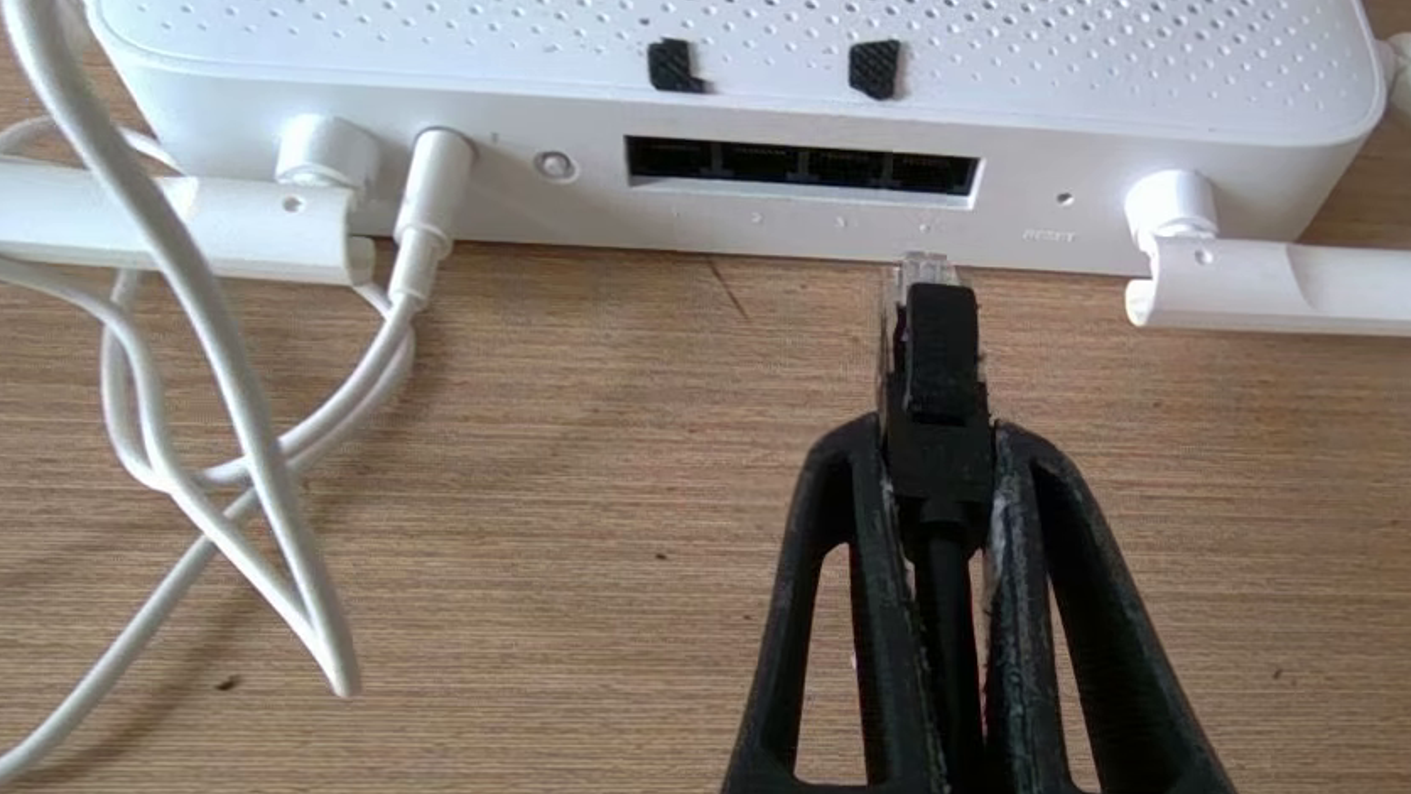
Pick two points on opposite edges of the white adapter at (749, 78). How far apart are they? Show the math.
Actual size ≈ 18.9 cm
Opposite edges: (124, 78), (1384, 78)
Size in pixels = 1384 − 124 = 1260 px
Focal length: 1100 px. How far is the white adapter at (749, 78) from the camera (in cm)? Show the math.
Distance = focal length × actual size ÷ size in pixels = 1100 × 18.9 ÷ 1260 = 16.5 cm
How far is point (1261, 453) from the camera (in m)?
0.174
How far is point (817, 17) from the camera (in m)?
0.165
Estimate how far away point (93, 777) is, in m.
0.138
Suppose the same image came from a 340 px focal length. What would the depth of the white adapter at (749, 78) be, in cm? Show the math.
Distance = focal length × actual size ÷ size in pixels = 340 × 18.9 ÷ 1260 = 5.1 cm
